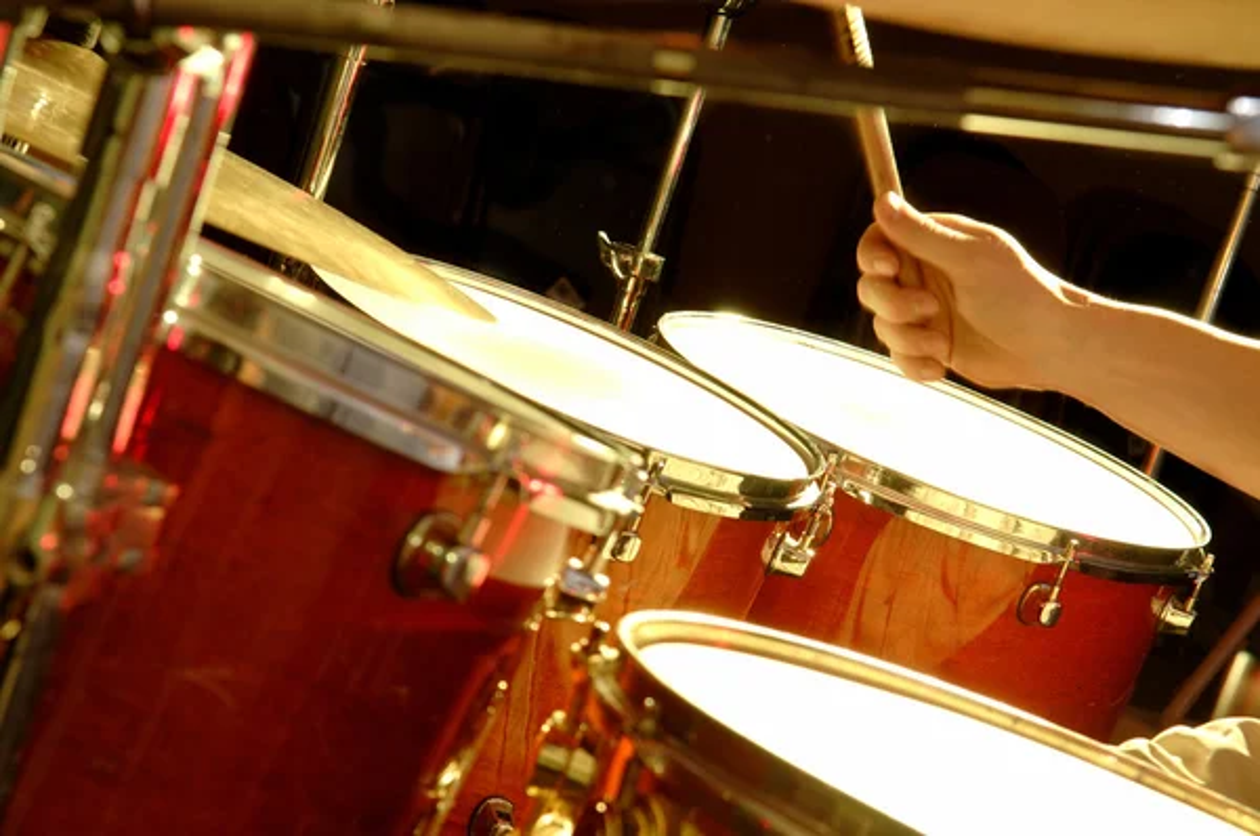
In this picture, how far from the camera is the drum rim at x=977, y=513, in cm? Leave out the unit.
148.5
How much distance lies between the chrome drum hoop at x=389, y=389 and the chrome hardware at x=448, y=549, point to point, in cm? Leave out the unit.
7.2
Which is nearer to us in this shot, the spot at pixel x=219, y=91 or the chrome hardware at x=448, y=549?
spot at pixel x=219, y=91
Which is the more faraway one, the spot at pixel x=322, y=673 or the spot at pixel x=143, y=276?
spot at pixel x=322, y=673
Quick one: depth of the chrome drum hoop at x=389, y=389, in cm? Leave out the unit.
101.1
